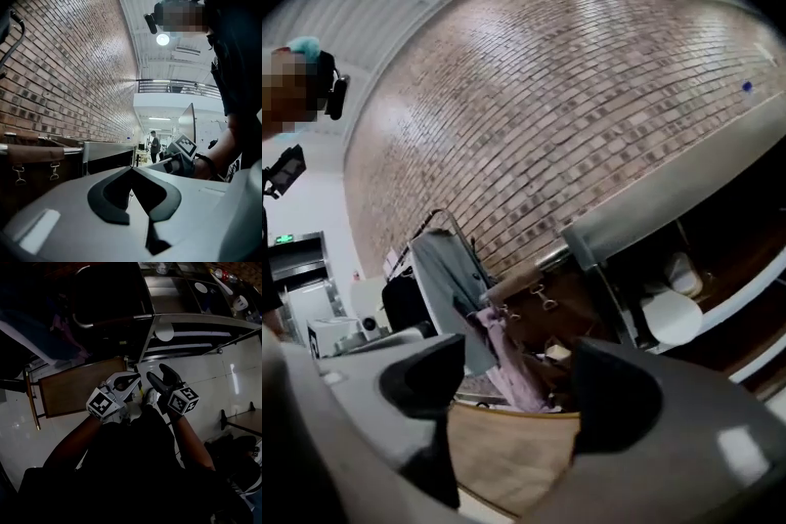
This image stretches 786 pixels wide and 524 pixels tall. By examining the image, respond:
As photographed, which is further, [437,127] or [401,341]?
[437,127]

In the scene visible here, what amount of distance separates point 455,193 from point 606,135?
0.88 metres

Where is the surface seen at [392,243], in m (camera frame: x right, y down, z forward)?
(-1.336, -0.193, 1.272)

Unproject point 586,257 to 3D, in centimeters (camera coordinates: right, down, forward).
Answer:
(10.5, -0.8, 24.7)

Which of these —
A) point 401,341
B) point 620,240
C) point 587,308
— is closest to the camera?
point 401,341

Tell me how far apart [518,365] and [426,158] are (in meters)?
1.42

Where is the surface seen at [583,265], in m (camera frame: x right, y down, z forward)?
(0.099, 0.006, 0.253)

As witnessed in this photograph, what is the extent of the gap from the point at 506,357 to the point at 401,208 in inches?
57.07

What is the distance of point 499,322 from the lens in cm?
57.6

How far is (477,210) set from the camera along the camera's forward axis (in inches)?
33.03

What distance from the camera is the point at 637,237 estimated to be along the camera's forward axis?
0.21 m

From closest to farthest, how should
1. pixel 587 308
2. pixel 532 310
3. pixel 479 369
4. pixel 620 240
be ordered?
pixel 620 240 → pixel 587 308 → pixel 532 310 → pixel 479 369

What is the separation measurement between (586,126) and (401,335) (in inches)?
36.20

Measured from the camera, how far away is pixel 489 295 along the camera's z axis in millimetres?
361

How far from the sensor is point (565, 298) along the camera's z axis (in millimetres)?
310

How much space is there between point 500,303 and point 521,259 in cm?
46.8

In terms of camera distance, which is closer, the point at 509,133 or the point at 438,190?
the point at 509,133

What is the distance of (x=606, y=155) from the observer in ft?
1.85

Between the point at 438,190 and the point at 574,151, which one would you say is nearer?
the point at 574,151

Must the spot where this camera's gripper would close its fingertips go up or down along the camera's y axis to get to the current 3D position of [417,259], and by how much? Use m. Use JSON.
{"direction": "up", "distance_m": 0.062}

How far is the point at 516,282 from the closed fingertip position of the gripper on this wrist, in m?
0.21

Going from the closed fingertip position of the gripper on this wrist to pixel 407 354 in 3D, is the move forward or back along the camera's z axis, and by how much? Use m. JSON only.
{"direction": "back", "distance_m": 0.058}

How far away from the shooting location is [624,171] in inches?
21.77

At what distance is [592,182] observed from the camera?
61.4 cm

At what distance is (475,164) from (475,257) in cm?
57.0

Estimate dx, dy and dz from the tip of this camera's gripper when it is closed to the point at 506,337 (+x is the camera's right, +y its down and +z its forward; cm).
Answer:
(-5.5, 23.3, 44.2)

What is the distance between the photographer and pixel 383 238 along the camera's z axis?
4.414 feet
